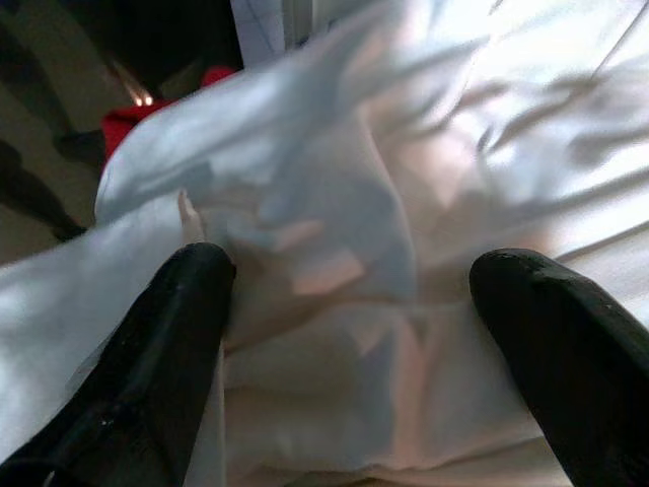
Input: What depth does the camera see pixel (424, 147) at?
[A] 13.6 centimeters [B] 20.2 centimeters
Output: A
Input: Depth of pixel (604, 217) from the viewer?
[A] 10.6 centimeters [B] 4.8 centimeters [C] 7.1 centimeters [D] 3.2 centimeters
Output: A
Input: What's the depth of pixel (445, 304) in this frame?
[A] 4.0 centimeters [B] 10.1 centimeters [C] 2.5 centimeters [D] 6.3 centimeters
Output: B
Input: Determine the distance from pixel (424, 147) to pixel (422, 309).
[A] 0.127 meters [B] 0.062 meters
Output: B
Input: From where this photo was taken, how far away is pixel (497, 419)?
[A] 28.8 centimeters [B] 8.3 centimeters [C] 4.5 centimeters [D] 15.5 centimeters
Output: B
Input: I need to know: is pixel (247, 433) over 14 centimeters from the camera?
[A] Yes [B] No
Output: B
